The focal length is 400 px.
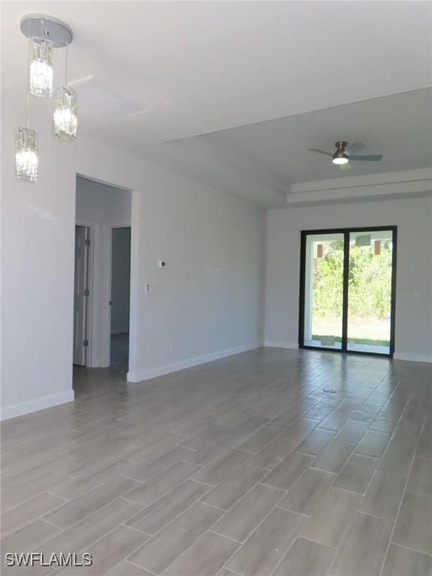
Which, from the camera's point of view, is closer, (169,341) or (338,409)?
(338,409)

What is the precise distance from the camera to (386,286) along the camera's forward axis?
7430 mm

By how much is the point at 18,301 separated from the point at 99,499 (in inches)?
83.0

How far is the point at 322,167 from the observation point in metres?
6.46

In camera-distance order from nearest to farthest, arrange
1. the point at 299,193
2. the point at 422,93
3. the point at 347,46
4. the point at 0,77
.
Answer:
1. the point at 347,46
2. the point at 0,77
3. the point at 422,93
4. the point at 299,193

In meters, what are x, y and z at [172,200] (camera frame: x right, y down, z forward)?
(-0.62, -1.23, 5.71)

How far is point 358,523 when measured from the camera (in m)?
2.23

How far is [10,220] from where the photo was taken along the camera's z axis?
12.0ft

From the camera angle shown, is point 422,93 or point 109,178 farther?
point 109,178

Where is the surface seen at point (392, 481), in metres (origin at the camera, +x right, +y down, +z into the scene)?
(1.18, 1.29, 2.71)

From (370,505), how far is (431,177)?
221 inches

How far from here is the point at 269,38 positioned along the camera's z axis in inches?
99.8

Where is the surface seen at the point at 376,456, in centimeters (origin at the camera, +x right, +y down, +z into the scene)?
(122, 129, 309)

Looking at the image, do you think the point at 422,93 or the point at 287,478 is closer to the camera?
the point at 287,478

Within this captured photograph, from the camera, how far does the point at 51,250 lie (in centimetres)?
407

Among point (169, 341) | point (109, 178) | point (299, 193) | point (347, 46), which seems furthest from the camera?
point (299, 193)

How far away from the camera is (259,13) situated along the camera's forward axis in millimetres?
2299

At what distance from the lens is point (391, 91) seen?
3.21m

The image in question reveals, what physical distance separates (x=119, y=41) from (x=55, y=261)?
7.36ft

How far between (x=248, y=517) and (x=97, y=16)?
2992mm

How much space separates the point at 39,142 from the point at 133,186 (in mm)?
1319

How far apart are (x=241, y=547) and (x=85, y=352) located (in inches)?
185

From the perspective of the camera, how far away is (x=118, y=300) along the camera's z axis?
33.3ft
